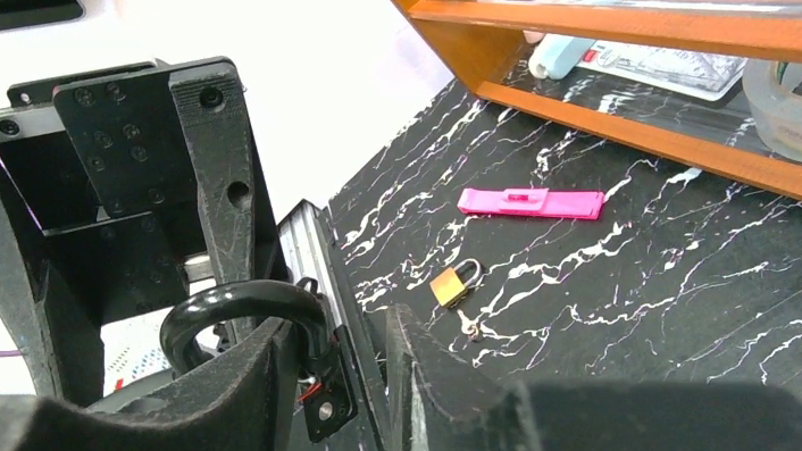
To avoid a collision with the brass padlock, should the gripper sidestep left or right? left
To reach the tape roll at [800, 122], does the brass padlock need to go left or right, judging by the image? right
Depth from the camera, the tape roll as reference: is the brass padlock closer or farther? farther
